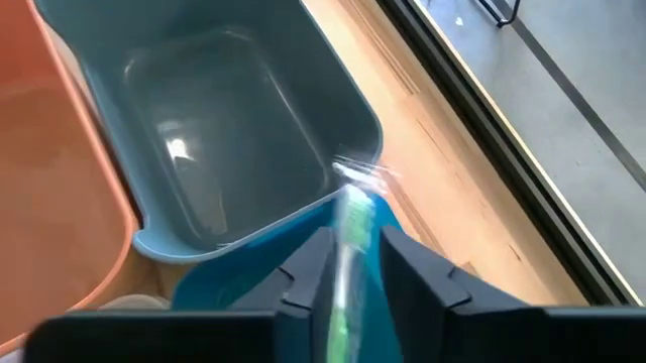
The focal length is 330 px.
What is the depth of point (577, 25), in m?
1.618
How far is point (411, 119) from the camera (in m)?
0.293
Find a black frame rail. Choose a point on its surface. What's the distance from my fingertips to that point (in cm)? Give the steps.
Where the fingertips would meet: pixel (361, 237), depth ≈ 10.9 cm
Black frame rail: pixel (604, 290), depth ≈ 25.3 cm
Ahead = object depth − fingertip depth = 25.3 − 10.9 = 14.4 cm
Right of the fingertips ≈ 20.3 cm
Down from the fingertips ≈ 6.6 cm
Straight-line distance = √(ahead² + right² + down²) = √(14.4² + 20.3² + 6.6²) = 25.7 cm
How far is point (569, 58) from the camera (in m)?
1.537
